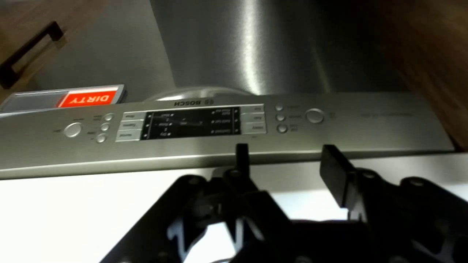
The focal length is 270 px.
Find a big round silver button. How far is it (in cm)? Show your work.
Pixel: (314, 115)
Opposite edges: (305, 116), (324, 116)
Size in the image = 324 - 305 = 19 px
Actual size ≈ 2.2 cm
Distance = focal length · actual size / size in the image = 270 · 2.2 / 19 = 31.3 cm
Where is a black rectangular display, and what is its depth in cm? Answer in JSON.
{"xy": [194, 122], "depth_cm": 32.8}
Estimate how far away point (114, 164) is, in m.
0.308
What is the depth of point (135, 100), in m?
0.390
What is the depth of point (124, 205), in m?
0.283
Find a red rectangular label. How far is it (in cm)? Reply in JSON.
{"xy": [87, 99], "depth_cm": 38.6}
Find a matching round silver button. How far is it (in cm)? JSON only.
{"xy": [73, 129], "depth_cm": 33.7}
